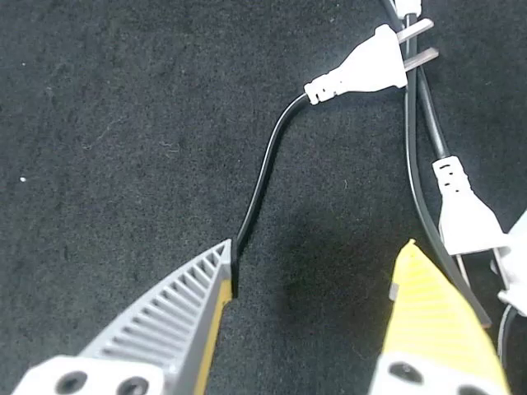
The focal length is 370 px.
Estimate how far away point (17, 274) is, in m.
0.166
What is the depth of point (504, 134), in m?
0.155
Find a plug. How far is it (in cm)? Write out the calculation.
Pixel: (469, 225)
Opposite edges: (440, 230), (483, 203)
Apparent span = sqrt((483 - 440)^2 + (230 - 203)^2) = 51 px
Physical span: about 1.9 cm
Depth = focal length * physical span / apparent span = 370 * 1.9 / 51 = 13.8 cm
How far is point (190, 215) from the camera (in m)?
0.162
